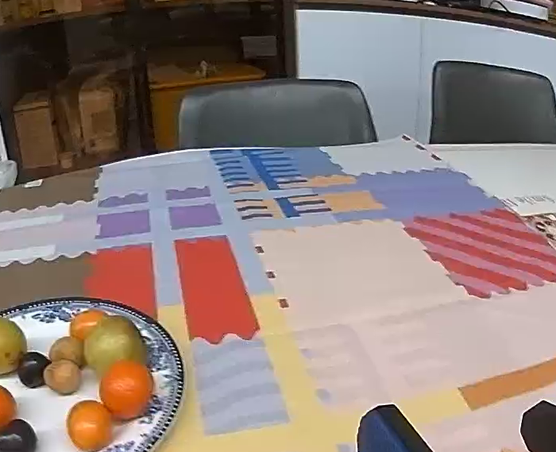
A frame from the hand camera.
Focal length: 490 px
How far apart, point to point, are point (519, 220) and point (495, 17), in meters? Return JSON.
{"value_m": 1.045}

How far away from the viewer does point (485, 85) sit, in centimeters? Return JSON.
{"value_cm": 104.5}

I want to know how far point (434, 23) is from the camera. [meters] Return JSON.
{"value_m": 1.299}

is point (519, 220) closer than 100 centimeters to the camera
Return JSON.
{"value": true}

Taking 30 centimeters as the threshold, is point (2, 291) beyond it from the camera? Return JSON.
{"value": true}

